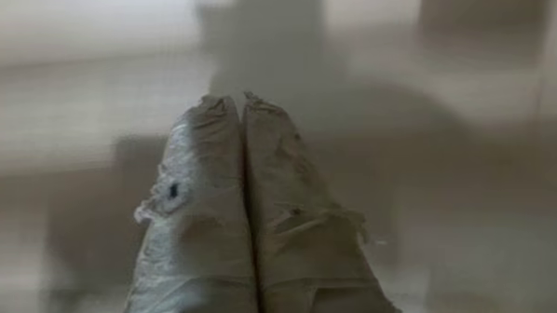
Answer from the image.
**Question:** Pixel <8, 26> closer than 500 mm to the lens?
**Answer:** Yes

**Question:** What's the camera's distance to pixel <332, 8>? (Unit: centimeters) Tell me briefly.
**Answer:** Measured from the camera, pixel <332, 8> is 29.5 cm away.

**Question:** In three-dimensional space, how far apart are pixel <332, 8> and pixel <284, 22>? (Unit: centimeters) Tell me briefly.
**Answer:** distance from pixel <332, 8> to pixel <284, 22> is roughly 2.3 cm

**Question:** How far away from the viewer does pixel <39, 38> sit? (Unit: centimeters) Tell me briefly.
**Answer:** The range from the camera to pixel <39, 38> is 27.8 cm.

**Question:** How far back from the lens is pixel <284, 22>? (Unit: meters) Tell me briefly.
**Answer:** The range from the camera to pixel <284, 22> is 0.293 m.

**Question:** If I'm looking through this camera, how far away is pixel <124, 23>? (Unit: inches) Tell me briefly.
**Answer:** Measured from the camera, pixel <124, 23> is 11.1 in away.

